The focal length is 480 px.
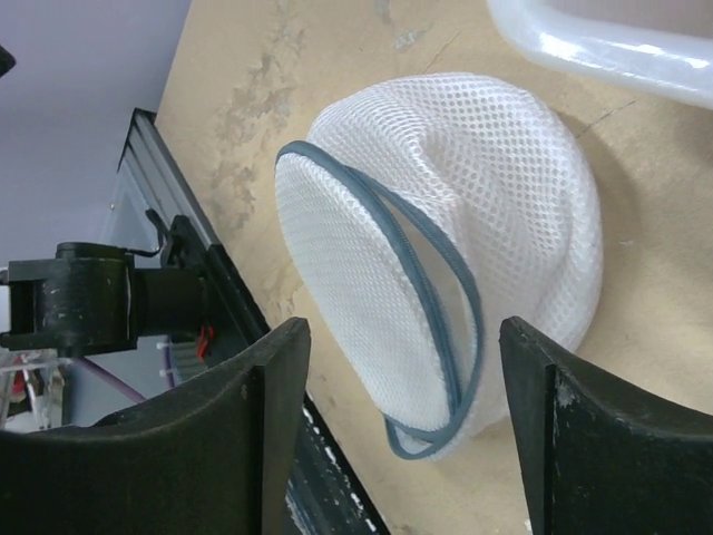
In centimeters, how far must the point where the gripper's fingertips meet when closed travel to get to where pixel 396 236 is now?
3.5

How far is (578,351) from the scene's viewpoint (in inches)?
8.69

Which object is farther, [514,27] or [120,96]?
[120,96]

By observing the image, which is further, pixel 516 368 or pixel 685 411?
pixel 516 368

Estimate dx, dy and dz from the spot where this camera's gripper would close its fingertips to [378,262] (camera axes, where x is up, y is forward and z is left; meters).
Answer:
(0.020, 0.043, 0.006)

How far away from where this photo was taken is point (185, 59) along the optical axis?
1.801 ft

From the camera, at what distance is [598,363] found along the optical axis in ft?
0.701

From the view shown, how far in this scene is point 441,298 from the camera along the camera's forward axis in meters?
0.175

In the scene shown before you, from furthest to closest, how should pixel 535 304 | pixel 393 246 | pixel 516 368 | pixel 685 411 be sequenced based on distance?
1. pixel 535 304
2. pixel 393 246
3. pixel 516 368
4. pixel 685 411

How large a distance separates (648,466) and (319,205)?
16.9cm

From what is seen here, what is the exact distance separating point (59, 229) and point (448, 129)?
66.2 centimetres

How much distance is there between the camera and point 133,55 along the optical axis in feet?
1.917

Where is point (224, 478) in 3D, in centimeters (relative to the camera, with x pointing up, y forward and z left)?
(-3.5, 8.3, 2.2)

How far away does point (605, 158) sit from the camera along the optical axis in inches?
8.36

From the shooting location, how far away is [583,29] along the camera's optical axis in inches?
4.69

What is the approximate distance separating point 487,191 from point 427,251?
0.038m

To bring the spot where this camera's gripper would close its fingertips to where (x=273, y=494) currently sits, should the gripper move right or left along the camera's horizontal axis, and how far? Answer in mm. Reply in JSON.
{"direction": "left", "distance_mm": 33}

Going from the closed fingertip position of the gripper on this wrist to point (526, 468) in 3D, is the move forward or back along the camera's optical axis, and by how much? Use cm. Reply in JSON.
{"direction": "back", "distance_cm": 3.5}

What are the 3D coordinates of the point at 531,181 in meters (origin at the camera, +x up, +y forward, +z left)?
(0.035, 0.191, -0.072)

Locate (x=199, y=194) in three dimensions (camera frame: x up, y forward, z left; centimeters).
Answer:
(7.5, 51.8, 16.0)

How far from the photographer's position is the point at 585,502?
0.074m

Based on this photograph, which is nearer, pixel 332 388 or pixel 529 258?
pixel 529 258

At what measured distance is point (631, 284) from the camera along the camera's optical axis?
203 mm

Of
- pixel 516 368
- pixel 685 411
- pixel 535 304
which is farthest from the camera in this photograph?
pixel 535 304

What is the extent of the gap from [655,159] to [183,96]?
0.498m

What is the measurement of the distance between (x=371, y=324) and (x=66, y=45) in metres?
0.515

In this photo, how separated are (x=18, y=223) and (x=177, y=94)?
0.942 feet
